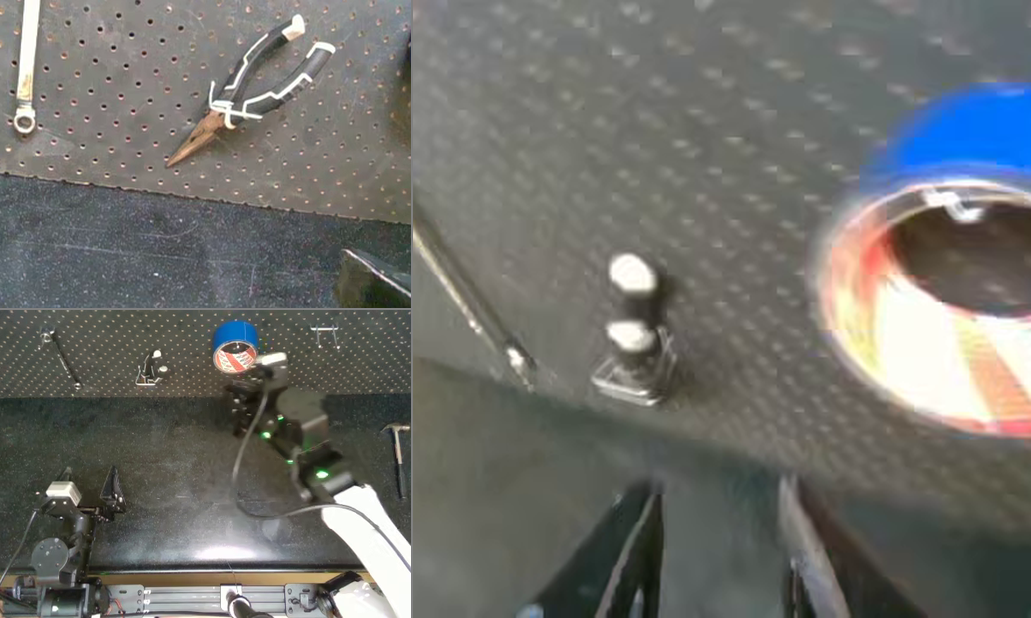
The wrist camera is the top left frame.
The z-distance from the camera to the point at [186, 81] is 32.4 centimetres.
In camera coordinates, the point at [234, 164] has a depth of 36.9 centimetres.
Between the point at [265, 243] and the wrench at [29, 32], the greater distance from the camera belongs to the point at [265, 243].
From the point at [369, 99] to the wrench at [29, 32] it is 30.4 centimetres.
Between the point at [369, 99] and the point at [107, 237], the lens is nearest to the point at [107, 237].
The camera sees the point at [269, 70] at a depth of 33.7 centimetres.
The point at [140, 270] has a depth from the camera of 28.2 centimetres.
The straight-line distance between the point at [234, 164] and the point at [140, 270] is 13.9 centimetres.
